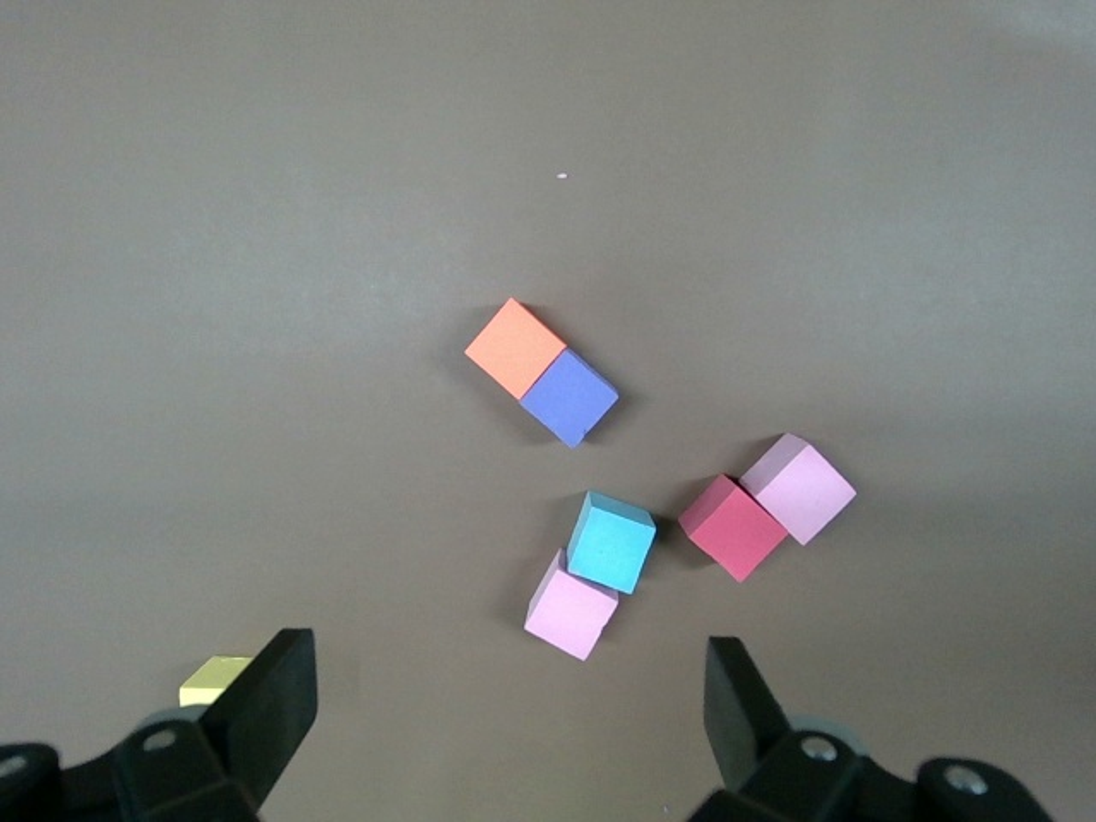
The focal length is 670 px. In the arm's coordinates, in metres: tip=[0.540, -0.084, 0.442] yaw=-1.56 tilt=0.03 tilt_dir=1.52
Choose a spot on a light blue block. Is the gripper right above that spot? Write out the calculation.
Light blue block: at (613, 531)
Going straight down, the gripper lands at: (556, 443)
Error right in the image ≈ 0.048 m
Error up in the image ≈ -0.068 m
Image right, in the arm's axes = (cos(yaw), sin(yaw)) = (cos(-1.56), sin(-1.56)) = (0.011, -1.000)
Image up, in the arm's axes = (-sin(yaw), cos(yaw)) = (1.000, 0.011)
Move = error right · image right + error up · image up = 0.048 · (0.011, -1.000) + (-0.068) · (1.000, 0.011) = (-0.067, -0.049) m
Goal = tip + move = (0.540, -0.084) + (-0.067, -0.049) = (0.473, -0.133) m
Length of the move = √((-0.067)² + (-0.049)²) = 0.083 m
Lined up (within 0.02 m)? 0.083 ≥ 0.02, so no
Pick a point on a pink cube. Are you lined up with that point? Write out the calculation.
Pink cube: at (728, 526)
Going straight down, the gripper lands at: (556, 443)
Error right in the image ≈ 0.144 m
Error up in the image ≈ -0.065 m
Image right, in the arm's axes = (cos(yaw), sin(yaw)) = (cos(-1.56), sin(-1.56)) = (0.011, -1.000)
Image up, in the arm's axes = (-sin(yaw), cos(yaw)) = (1.000, 0.011)
Move = error right · image right + error up · image up = 0.144 · (0.011, -1.000) + (-0.065) · (1.000, 0.011) = (-0.063, -0.145) m
Goal = tip + move = (0.540, -0.084) + (-0.063, -0.145) = (0.477, -0.229) m
Length of the move = √((-0.063)² + (-0.145)²) = 0.158 m
Lined up (within 0.02 m)? 0.158 ≥ 0.02, so no
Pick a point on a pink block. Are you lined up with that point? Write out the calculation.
Pink block: at (800, 488)
Going straight down, the gripper lands at: (556, 443)
Error right in the image ≈ 0.203 m
Error up in the image ≈ -0.032 m
Image right, in the arm's axes = (cos(yaw), sin(yaw)) = (cos(-1.56), sin(-1.56)) = (0.011, -1.000)
Image up, in the arm's axes = (-sin(yaw), cos(yaw)) = (1.000, 0.011)
Move = error right · image right + error up · image up = 0.203 · (0.011, -1.000) + (-0.032) · (1.000, 0.011) = (-0.030, -0.203) m
Goal = tip + move = (0.540, -0.084) + (-0.030, -0.203) = (0.510, -0.287) m
Length of the move = √((-0.030)² + (-0.203)²) = 0.205 m
Lined up (within 0.02 m)? 0.205 ≥ 0.02, so no
